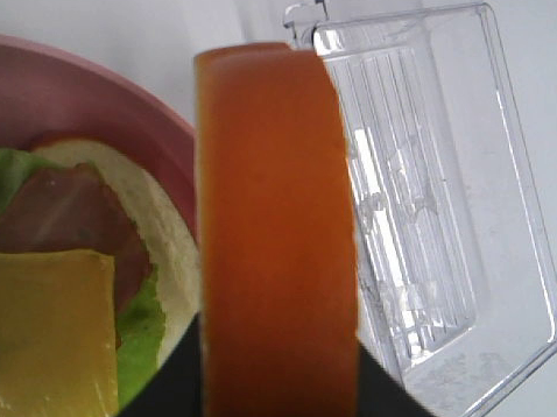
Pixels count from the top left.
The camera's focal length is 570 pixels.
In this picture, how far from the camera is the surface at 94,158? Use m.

0.190m.

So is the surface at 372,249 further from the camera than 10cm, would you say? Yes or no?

Yes.

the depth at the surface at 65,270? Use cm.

17.3cm.

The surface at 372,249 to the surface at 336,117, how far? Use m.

0.240m.

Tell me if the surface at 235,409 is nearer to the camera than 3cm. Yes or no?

No.

